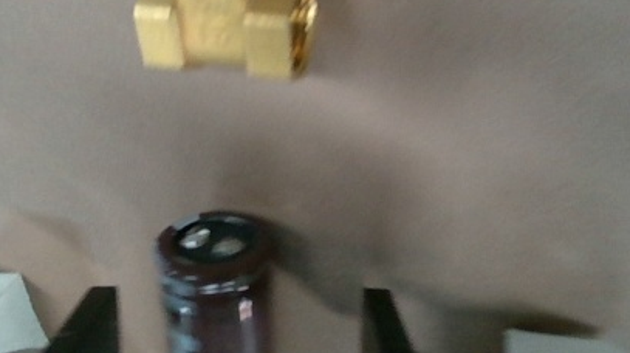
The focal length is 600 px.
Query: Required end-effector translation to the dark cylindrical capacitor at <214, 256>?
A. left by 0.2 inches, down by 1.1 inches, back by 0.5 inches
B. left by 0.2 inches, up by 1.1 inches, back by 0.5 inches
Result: B
